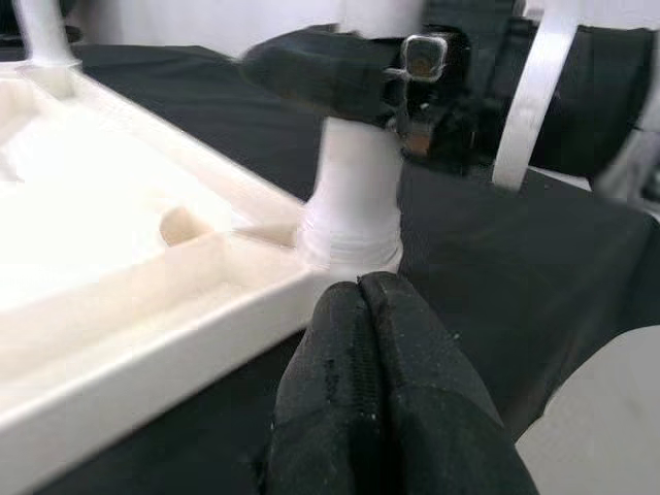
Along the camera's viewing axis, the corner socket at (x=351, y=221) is 20.7 cm out.
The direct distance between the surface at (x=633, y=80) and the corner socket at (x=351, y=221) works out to 12.1 cm.
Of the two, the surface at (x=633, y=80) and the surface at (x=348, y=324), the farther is the surface at (x=633, y=80).
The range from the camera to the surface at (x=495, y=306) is 26.2 cm.
